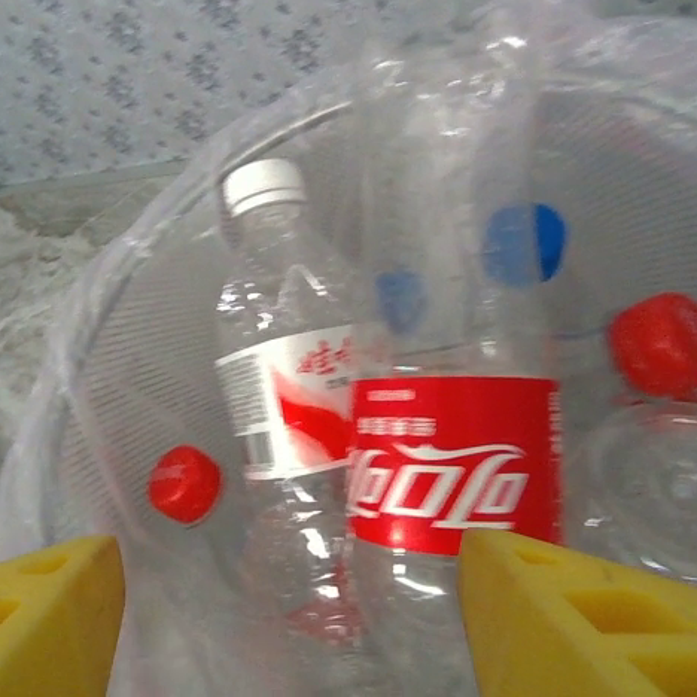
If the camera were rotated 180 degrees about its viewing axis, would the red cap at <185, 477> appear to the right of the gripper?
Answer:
yes
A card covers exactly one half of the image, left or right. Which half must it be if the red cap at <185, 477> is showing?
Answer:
right
